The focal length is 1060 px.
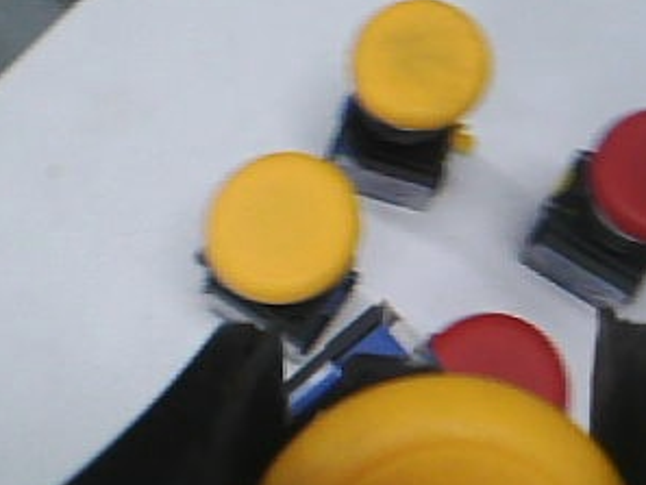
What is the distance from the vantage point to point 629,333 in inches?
4.71

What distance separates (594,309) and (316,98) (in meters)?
0.11

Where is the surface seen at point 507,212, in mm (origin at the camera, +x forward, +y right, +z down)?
(341, 60, -10)

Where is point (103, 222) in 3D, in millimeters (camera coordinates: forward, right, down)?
(335, -66, -6)

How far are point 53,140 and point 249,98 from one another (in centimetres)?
6.1

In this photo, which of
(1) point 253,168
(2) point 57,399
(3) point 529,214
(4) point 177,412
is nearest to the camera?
(4) point 177,412

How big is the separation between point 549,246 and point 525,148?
0.158 feet

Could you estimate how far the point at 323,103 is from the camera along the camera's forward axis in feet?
1.15

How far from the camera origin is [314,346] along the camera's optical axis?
1.029 ft

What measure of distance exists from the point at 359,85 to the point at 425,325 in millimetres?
90

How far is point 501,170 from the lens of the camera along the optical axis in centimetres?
34.5

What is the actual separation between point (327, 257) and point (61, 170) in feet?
0.39

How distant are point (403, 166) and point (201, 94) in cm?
7.8

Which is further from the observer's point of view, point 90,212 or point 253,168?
point 90,212

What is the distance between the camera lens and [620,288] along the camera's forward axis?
308 mm

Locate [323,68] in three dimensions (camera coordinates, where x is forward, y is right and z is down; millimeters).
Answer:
(353, 0, -58)

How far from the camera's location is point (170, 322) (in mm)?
327

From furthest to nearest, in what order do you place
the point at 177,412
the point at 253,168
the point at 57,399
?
the point at 57,399
the point at 253,168
the point at 177,412

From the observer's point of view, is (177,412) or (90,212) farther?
(90,212)

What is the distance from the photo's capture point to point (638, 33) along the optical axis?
0.36 m

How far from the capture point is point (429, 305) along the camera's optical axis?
1.086 ft

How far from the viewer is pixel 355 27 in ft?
1.17

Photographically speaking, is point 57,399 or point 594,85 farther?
point 594,85
